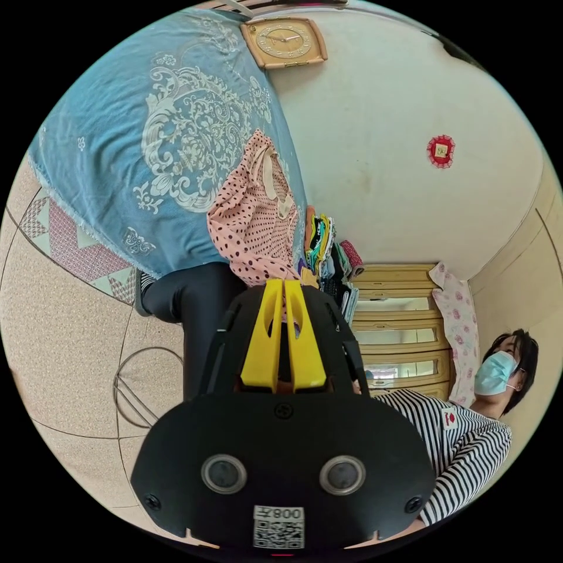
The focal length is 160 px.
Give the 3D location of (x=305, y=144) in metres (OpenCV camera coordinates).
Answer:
(0.165, -1.149, 1.033)

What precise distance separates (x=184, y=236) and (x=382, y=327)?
2.441 meters

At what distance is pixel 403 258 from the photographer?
220.3 centimetres

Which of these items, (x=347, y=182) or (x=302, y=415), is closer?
(x=302, y=415)

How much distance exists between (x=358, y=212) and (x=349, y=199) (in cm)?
21.8

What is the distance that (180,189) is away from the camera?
24.2 cm

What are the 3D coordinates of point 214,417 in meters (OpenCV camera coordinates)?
(-0.024, 0.045, 0.044)

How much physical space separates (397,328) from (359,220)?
1.566 meters

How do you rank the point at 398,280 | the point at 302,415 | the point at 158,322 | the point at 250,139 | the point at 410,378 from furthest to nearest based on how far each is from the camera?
the point at 398,280
the point at 410,378
the point at 158,322
the point at 250,139
the point at 302,415

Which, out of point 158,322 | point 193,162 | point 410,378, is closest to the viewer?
point 193,162

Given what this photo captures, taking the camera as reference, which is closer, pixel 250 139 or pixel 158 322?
pixel 250 139

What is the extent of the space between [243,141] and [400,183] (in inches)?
59.90

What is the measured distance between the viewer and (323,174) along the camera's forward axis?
1.278m

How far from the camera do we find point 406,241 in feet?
6.074

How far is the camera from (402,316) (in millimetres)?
2009

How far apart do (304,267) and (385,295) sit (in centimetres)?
167.3

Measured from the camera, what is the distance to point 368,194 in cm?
137.5

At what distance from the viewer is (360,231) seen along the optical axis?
1.876 meters

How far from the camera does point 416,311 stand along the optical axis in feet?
6.436

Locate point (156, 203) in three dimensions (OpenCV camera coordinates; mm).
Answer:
(-241, -158, 231)

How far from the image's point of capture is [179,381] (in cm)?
86.5

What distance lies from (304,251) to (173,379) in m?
1.393

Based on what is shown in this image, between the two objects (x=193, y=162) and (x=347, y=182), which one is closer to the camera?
(x=193, y=162)
